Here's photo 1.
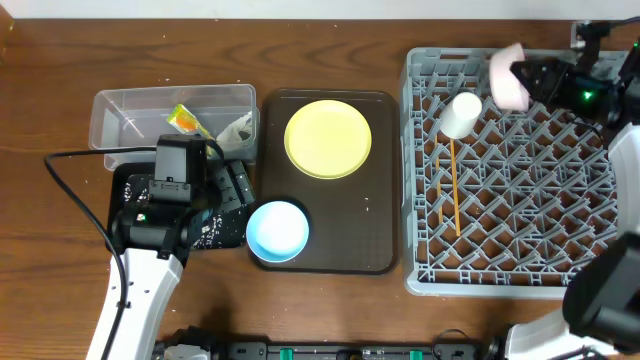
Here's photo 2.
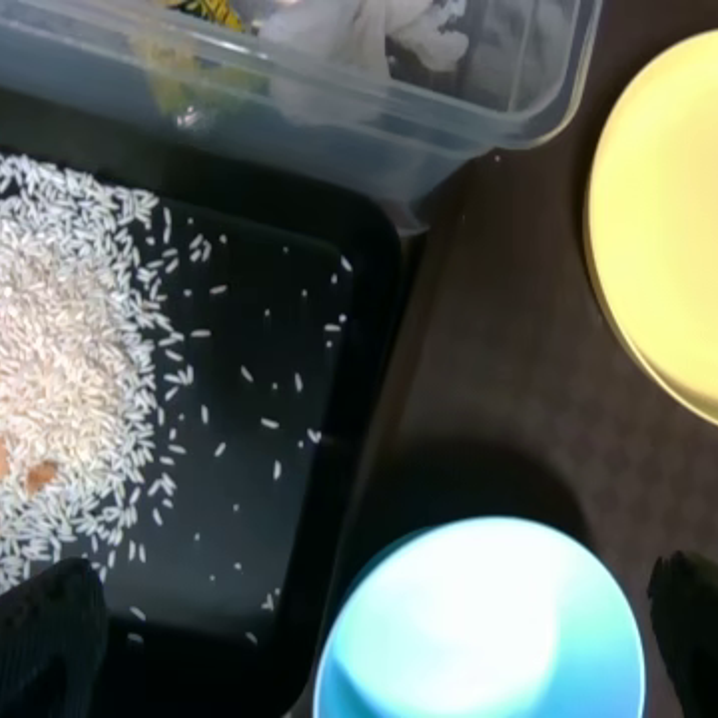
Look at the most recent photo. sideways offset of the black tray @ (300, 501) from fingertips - 1.1 inches to the left
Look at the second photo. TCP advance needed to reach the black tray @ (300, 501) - 5.2 inches
